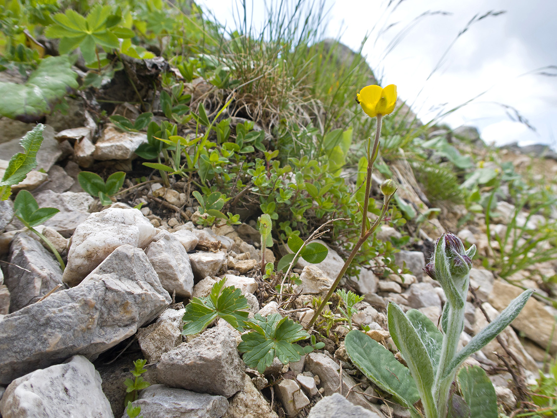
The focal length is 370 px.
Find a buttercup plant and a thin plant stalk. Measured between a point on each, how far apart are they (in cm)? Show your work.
Buttercup plant: pixel (372, 109), depth ≈ 17.9 cm
Thin plant stalk: pixel (364, 220), depth ≈ 17.1 cm
Difference in the image plane ≈ 5.3 cm
Depth difference = 17.9 − 17.1 = 0.8 cm
Straight-line distance = √(difference in the image plane² + depth difference²) = √(5.3² + 0.8²) = 5.4 cm
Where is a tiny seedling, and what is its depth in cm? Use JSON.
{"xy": [35, 218], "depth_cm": 20.7}
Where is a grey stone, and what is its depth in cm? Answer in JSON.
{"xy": [105, 240], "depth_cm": 19.6}
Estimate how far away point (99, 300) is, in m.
0.17
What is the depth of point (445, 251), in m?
0.17
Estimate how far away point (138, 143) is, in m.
0.30
